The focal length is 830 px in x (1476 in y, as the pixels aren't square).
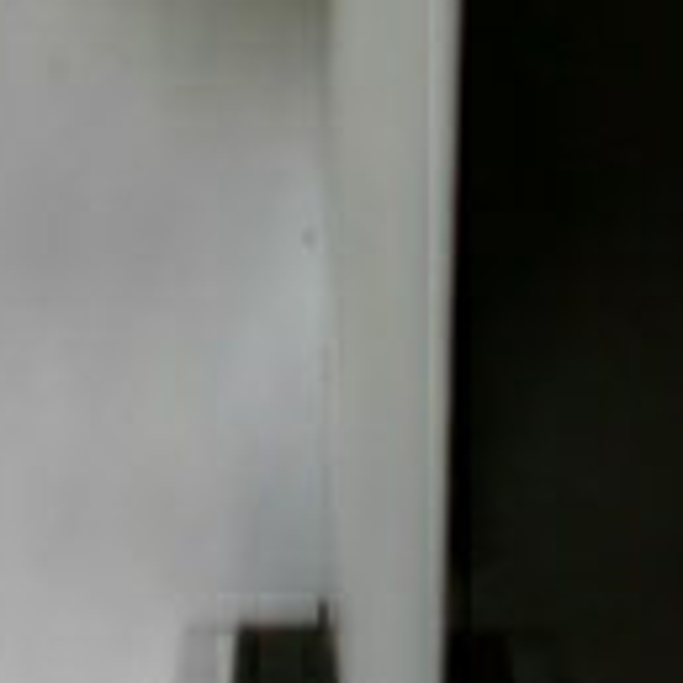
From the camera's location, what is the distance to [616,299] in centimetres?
9.3

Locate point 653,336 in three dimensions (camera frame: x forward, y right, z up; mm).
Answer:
(95, 35, 0)

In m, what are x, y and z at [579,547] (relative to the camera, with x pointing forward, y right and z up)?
(0.100, 0.028, -0.013)

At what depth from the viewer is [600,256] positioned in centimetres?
9.2

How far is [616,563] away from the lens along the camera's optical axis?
0.100 m

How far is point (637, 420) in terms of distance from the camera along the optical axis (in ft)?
0.318

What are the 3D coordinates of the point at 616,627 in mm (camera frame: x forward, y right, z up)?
(102, 33, -19)

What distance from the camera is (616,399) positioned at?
0.315 ft

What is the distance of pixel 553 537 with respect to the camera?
0.325 feet

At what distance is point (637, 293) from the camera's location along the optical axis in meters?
0.093

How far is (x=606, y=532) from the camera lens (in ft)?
0.326

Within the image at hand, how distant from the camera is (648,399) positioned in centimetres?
9.6
